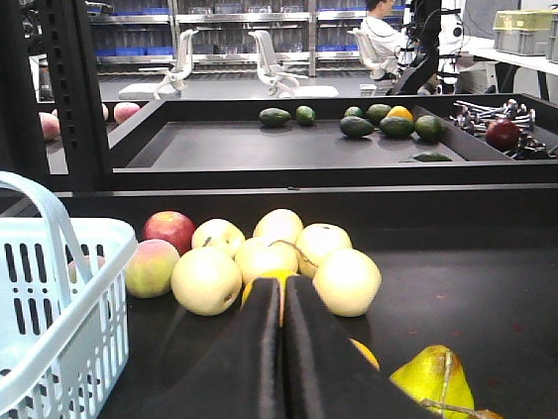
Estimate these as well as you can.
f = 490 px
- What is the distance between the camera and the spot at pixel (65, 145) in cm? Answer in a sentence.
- Its depth is about 81.5 centimeters.
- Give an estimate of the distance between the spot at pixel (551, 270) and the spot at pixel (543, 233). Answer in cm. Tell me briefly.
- 13.0 centimeters or so.
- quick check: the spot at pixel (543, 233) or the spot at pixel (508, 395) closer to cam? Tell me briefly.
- The spot at pixel (508, 395), I think.
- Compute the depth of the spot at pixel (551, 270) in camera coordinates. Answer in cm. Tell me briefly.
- Close to 69.4 centimeters.
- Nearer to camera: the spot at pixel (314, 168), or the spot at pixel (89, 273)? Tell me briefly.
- The spot at pixel (89, 273), I think.
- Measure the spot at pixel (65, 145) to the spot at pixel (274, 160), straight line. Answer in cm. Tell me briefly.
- Roughly 49.6 centimeters.
